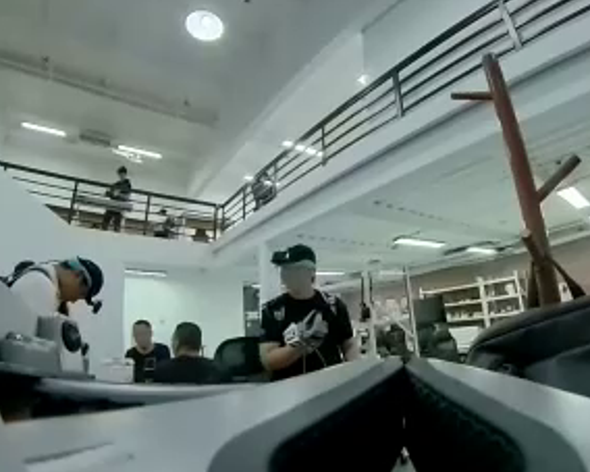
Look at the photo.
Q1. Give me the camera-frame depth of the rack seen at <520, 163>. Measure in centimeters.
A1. About 40.5cm

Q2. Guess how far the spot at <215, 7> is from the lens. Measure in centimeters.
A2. About 441.3cm

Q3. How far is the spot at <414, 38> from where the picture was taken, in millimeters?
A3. About 2931mm

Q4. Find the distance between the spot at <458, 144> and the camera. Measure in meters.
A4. About 2.109m

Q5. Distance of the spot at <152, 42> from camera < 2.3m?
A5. No

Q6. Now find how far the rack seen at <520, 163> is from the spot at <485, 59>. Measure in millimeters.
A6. About 241mm

